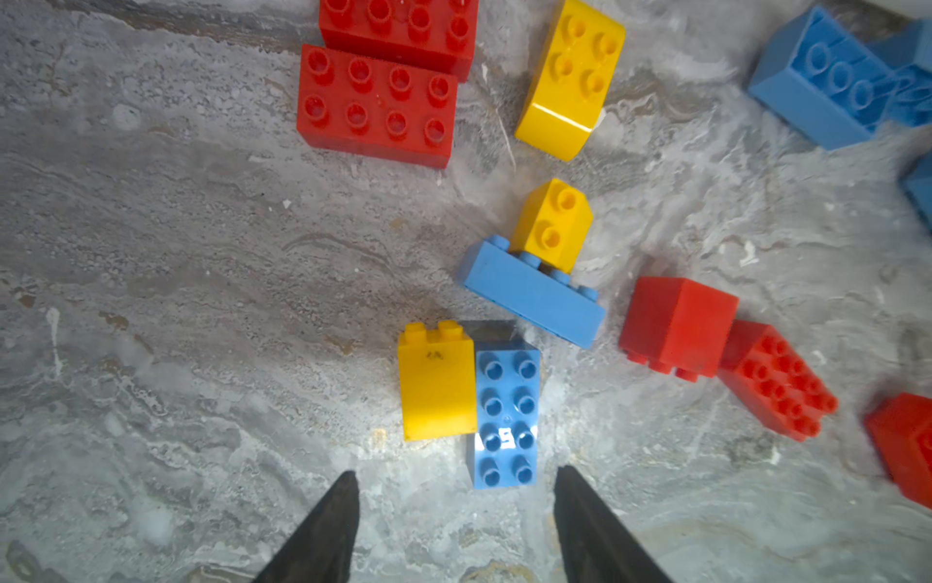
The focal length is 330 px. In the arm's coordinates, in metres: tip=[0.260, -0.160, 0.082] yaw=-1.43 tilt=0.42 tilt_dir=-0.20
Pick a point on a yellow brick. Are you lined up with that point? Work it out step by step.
Yellow brick: pixel (436, 384)
Going straight down, the gripper lands at: (437, 420)
Offset right in the picture ≈ -0.001 m
Offset up in the picture ≈ 0.015 m
Picture right, in the arm's axes = (cos(yaw), sin(yaw)) = (cos(-1.43), sin(-1.43)) = (0.140, -0.990)
Picture up, in the arm's axes = (-sin(yaw), cos(yaw)) = (0.990, 0.140)
Move = offset right · picture right + offset up · picture up = -0.001 · (0.140, -0.990) + 0.015 · (0.990, 0.140) = (0.015, 0.003) m
Goal = tip + move = (0.260, -0.160) + (0.015, 0.003) = (0.275, -0.157) m
Distance to move = √(0.015² + 0.003²) = 0.015 m
Lined up (within 0.02 m)? 0.015 < 0.02, so yes
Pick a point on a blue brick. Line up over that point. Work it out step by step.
Blue brick: pixel (506, 411)
Going straight down, the gripper lands at: (437, 420)
Offset right in the picture ≈ 0.035 m
Offset up in the picture ≈ -0.004 m
Picture right, in the arm's axes = (cos(yaw), sin(yaw)) = (cos(-1.43), sin(-1.43)) = (0.140, -0.990)
Picture up, in the arm's axes = (-sin(yaw), cos(yaw)) = (0.990, 0.140)
Move = offset right · picture right + offset up · picture up = 0.035 · (0.140, -0.990) + (-0.004) · (0.990, 0.140) = (0.001, -0.035) m
Goal = tip + move = (0.260, -0.160) + (0.001, -0.035) = (0.261, -0.195) m
Distance to move = √(0.001² + (-0.035)²) = 0.035 m
Lined up before moving (within 0.02 m)? 0.035 ≥ 0.02, so no
